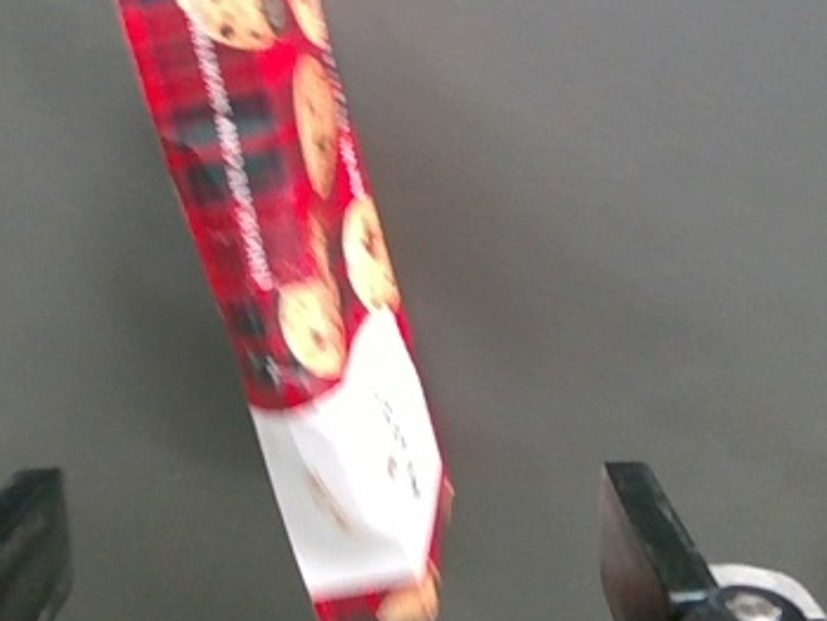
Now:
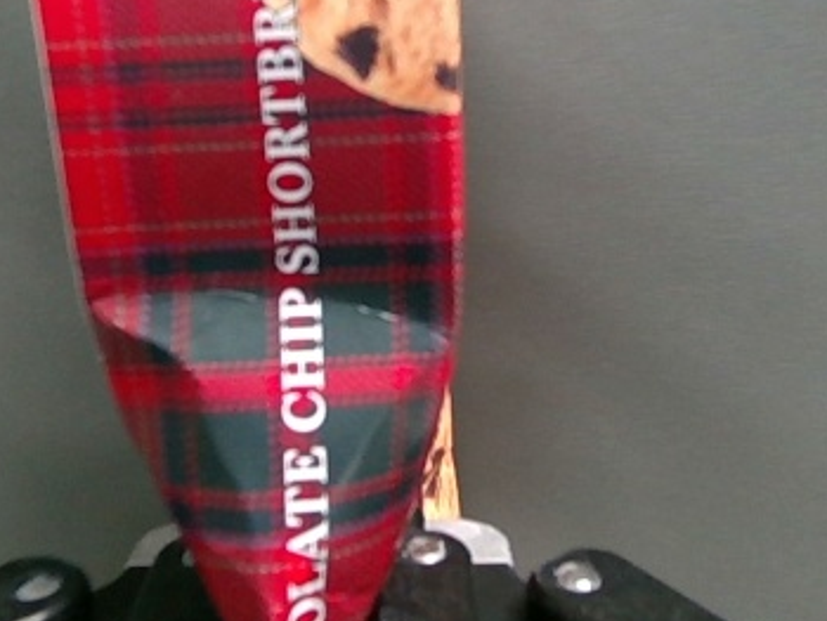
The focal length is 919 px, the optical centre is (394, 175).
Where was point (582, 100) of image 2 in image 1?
[410, 31]
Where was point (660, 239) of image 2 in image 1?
[456, 97]
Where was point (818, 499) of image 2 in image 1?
[552, 226]
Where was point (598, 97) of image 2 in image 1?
[418, 30]
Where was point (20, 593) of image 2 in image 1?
on the gripper
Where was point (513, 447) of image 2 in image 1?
[396, 208]
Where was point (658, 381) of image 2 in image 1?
[463, 169]
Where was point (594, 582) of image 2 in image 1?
on the gripper
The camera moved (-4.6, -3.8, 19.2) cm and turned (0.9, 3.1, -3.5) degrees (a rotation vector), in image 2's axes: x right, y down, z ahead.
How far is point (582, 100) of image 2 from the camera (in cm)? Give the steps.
Match in image 1: (410, 31)
Lens distortion: small
With the camera's turn undone = (410, 31) rotated by (-0.9, -3.1, 3.5) degrees = (369, 45)
Shift in x = 369 − 582 = -213 px
Pixels from centre = 369 − 394 = -25 px
Depth = (focal length × move right − pixels from centre × move ahead) / shift = (919 × (-4.6) − (-25) × 19.2) / (-213) = (-4227.4 − (-480)) / (-213) = -3747.4 / (-213) = 17.6 cm
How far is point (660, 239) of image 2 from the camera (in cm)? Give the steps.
Match in image 1: (456, 97)
Lens distortion: small
With the camera's turn undone = (456, 97) rotated by (-0.9, -3.1, 3.5) degrees = (410, 114)
Shift in x = 410 − 660 = -250 px
Pixels from centre = 410 − 394 = 16 px
Depth = (focal length × move right − pixels from centre × move ahead) / shift = (919 × (-4.6) − 16 × 19.2) / (-250) = (-4227.4 − 307.2) / (-250) = -4534.6 / (-250) = 18.1 cm
